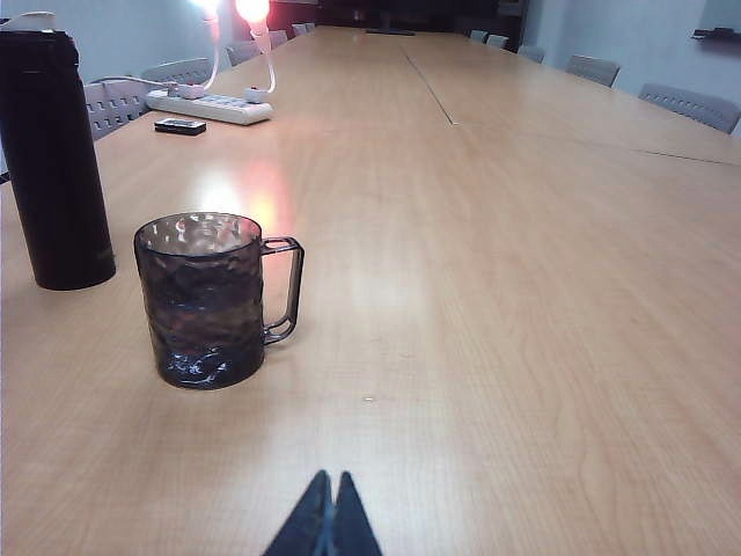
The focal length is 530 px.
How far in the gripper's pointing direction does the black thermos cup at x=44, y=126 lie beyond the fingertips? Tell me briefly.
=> About 33.3 centimeters, forward only.
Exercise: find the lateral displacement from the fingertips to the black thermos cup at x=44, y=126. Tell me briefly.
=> It comes to 24.2 centimeters to the left.
